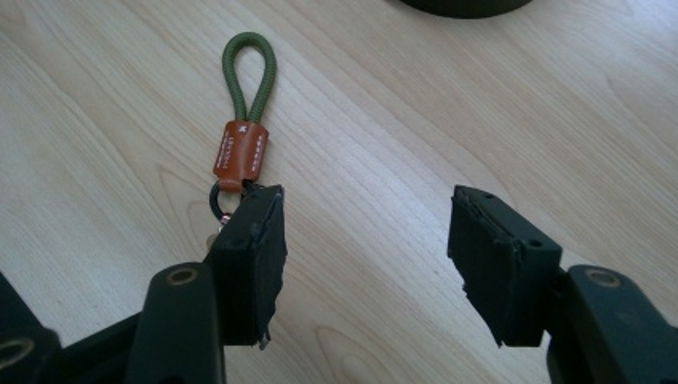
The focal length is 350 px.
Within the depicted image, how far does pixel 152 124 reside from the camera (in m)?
0.210

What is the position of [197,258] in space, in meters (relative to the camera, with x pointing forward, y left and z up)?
(0.193, 0.078, -0.037)

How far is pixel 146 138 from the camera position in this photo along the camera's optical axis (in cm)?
20.8

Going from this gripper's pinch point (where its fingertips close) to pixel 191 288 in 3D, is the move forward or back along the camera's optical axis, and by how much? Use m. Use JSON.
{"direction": "back", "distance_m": 0.049}

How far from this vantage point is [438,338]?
18.3 centimetres

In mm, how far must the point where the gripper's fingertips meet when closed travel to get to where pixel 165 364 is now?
74

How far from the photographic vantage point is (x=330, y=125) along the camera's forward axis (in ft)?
0.684

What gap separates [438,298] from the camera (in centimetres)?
18.7

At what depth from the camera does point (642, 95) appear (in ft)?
0.693

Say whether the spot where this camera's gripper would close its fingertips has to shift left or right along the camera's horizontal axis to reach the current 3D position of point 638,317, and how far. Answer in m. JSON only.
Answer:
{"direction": "right", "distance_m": 0.040}

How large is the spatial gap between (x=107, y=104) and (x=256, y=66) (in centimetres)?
9.4

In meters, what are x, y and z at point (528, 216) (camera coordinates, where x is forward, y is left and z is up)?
(0.196, -0.107, -0.014)

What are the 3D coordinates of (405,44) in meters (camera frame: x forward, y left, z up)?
(0.220, -0.042, 0.094)

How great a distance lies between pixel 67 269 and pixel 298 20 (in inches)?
7.92

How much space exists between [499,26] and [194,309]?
0.243 meters

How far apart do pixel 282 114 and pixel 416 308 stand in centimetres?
13.5

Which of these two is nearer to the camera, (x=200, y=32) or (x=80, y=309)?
(x=80, y=309)

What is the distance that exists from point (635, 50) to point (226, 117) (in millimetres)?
259

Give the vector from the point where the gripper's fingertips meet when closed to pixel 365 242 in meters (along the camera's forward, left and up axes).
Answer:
(0.081, -0.006, -0.022)

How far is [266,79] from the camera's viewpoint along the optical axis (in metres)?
0.207

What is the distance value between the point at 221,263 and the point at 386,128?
0.156 meters

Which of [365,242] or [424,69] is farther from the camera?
[424,69]

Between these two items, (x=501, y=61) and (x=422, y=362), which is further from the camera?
(x=501, y=61)

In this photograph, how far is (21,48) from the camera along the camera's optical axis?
0.728 feet

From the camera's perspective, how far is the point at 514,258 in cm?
7.0
